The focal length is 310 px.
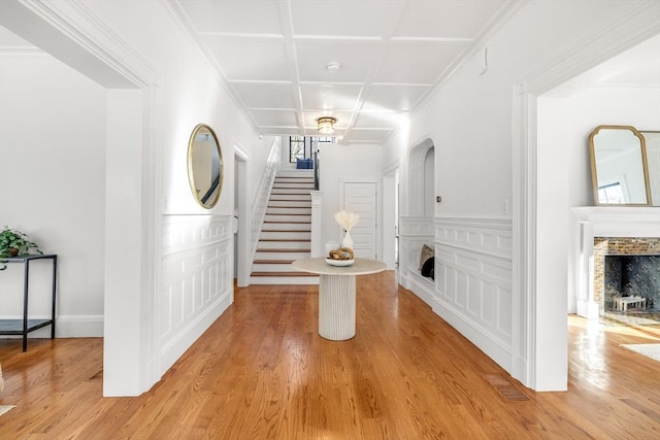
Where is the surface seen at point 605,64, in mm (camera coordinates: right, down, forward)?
(1522, -859, 1698)

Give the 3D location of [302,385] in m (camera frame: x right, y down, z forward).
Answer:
(-0.19, 1.16, 2.15)

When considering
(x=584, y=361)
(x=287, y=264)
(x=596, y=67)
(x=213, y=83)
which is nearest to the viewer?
(x=596, y=67)

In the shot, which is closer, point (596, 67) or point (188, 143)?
point (596, 67)

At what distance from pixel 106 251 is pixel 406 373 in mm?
2288

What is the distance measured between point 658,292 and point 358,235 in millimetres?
4680

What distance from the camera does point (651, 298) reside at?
3.83 metres

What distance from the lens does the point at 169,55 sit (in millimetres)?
2402

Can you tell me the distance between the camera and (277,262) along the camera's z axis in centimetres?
543

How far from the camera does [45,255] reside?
9.54 feet

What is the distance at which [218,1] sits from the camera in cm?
221

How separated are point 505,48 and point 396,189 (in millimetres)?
4809

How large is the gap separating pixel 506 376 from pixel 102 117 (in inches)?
166

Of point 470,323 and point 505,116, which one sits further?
point 470,323

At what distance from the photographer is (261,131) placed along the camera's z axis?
5680 mm

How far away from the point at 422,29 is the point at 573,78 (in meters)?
1.21

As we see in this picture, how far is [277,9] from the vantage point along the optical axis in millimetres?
2281

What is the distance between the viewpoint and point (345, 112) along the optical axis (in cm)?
462

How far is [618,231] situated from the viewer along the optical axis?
368 centimetres

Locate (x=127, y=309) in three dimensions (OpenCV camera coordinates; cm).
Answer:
(-134, 59, 204)

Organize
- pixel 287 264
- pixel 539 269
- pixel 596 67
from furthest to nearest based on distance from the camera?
pixel 287 264
pixel 539 269
pixel 596 67

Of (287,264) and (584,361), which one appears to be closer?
(584,361)

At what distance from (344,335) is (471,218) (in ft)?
5.46
